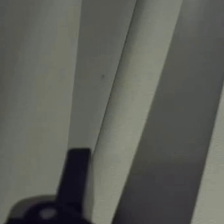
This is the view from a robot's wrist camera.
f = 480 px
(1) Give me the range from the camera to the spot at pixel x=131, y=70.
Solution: 110.5 centimeters.
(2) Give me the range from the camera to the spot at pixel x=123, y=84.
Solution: 108.5 centimeters.
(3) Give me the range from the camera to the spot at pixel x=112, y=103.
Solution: 105.8 centimeters.
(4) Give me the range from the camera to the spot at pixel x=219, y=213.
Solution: 85.7 centimeters.
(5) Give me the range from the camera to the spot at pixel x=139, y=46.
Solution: 114.6 centimeters.
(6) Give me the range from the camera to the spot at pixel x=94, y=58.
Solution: 96.6 centimeters.
